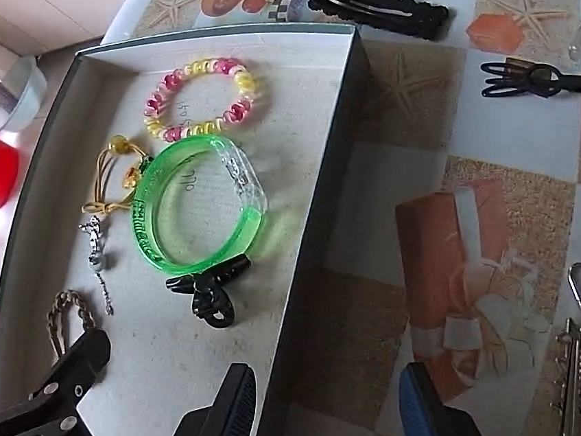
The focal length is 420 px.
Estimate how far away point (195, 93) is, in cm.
23.4
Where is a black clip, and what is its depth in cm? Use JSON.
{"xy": [212, 304], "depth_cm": 19.1}
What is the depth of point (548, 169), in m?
0.173
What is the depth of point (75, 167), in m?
0.257
